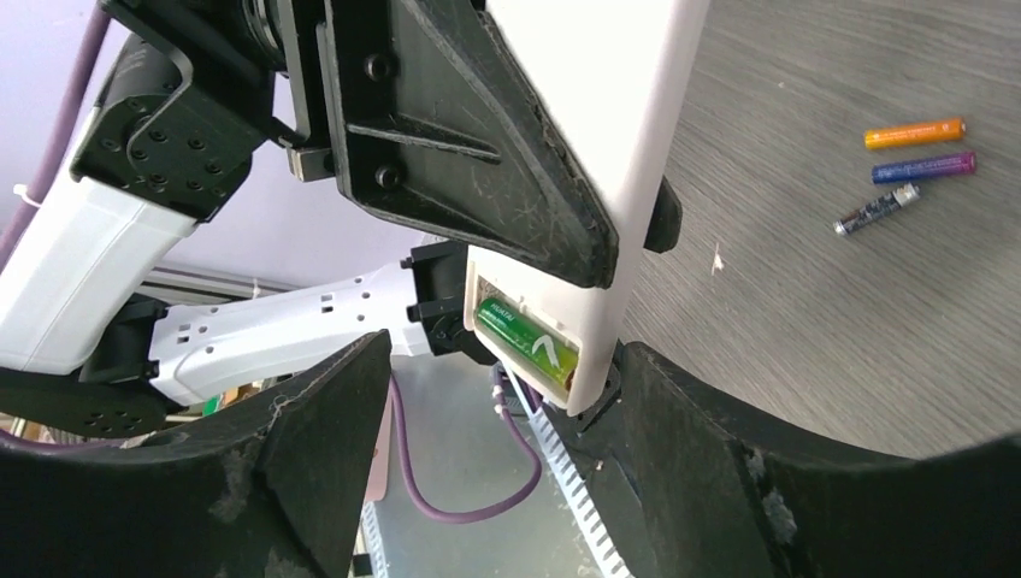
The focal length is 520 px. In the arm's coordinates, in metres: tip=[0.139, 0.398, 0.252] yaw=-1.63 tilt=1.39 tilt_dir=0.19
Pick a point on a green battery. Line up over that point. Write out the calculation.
Green battery: at (519, 331)
Spot straight below the gripper: (531, 355)
Offset right in the image ≈ -0.003 m
Offset up in the image ≈ 0.008 m
Image right, in the arm's axes = (cos(yaw), sin(yaw)) = (cos(-1.63), sin(-1.63)) = (-0.059, -0.998)
Image up, in the arm's axes = (-sin(yaw), cos(yaw)) = (0.998, -0.059)
Move = offset right × image right + offset up × image up = -0.003 × (-0.059, -0.998) + 0.008 × (0.998, -0.059) = (0.008, 0.003) m
Target = tip + move = (0.139, 0.398) + (0.008, 0.003) = (0.147, 0.401) m
Distance to move = √(0.008² + 0.003²) = 0.009 m
Lined up already (within 0.02 m)? 0.009 < 0.02, so yes
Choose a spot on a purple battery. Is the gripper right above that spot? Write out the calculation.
Purple battery: at (948, 165)
Spot straight below the gripper: (531, 355)
Offset right in the image ≈ 0.074 m
Offset up in the image ≈ 0.117 m
Image right, in the arm's axes = (cos(yaw), sin(yaw)) = (cos(-1.63), sin(-1.63)) = (-0.059, -0.998)
Image up, in the arm's axes = (-sin(yaw), cos(yaw)) = (0.998, -0.059)
Move = offset right × image right + offset up × image up = 0.074 × (-0.059, -0.998) + 0.117 × (0.998, -0.059) = (0.112, -0.081) m
Target = tip + move = (0.139, 0.398) + (0.112, -0.081) = (0.251, 0.317) m
Distance to move = √(0.112² + (-0.081)²) = 0.138 m
Lined up (within 0.02 m)? 0.138 ≥ 0.02, so no
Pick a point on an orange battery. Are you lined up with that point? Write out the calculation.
Orange battery: at (944, 129)
Spot straight below the gripper: (531, 355)
Offset right in the image ≈ 0.077 m
Offset up in the image ≈ 0.137 m
Image right, in the arm's axes = (cos(yaw), sin(yaw)) = (cos(-1.63), sin(-1.63)) = (-0.059, -0.998)
Image up, in the arm's axes = (-sin(yaw), cos(yaw)) = (0.998, -0.059)
Move = offset right × image right + offset up × image up = 0.077 × (-0.059, -0.998) + 0.137 × (0.998, -0.059) = (0.132, -0.085) m
Target = tip + move = (0.139, 0.398) + (0.132, -0.085) = (0.271, 0.313) m
Distance to move = √(0.132² + (-0.085)²) = 0.157 m
Lined up (within 0.02 m)? 0.157 ≥ 0.02, so no
